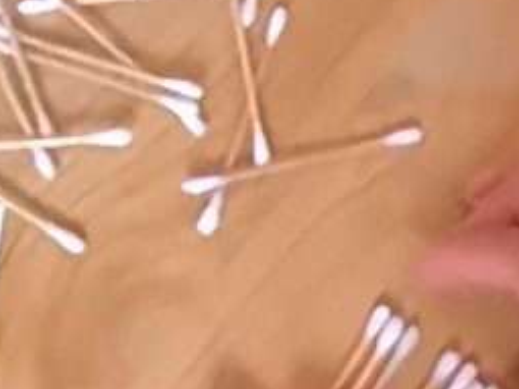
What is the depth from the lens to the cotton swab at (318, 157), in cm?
40.3
